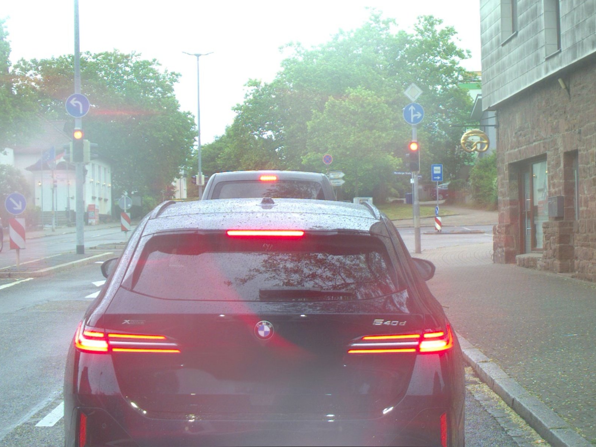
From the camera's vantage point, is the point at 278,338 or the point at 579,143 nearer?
the point at 278,338

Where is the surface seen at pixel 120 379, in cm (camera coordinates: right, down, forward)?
(-74, 65, 536)

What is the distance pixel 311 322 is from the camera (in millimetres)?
5302

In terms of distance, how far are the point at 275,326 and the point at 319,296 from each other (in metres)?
0.22

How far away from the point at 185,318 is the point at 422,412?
3.48 feet

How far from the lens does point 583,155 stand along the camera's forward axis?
2143 cm

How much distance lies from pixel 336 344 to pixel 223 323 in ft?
1.57

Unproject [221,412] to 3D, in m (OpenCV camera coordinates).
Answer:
(-0.32, 0.78, 5.27)

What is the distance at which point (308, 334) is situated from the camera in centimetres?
528

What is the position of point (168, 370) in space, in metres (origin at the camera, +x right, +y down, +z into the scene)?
(-0.54, 0.61, 5.33)

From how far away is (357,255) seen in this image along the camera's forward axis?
5.34m

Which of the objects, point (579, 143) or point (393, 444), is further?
point (579, 143)

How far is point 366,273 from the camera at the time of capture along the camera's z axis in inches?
210

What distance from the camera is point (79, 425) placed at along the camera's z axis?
5184mm

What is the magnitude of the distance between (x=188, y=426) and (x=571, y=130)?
17.2m

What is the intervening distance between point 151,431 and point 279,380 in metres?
0.57

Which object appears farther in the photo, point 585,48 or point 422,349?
point 585,48

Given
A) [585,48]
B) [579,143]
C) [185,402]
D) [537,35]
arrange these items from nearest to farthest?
[185,402]
[585,48]
[579,143]
[537,35]

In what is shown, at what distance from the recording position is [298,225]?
5305 millimetres

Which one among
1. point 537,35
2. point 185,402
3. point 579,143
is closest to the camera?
point 185,402

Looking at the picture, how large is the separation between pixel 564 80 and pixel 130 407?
1791cm

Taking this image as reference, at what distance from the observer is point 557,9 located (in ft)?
70.2

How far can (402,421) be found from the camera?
5.31 meters
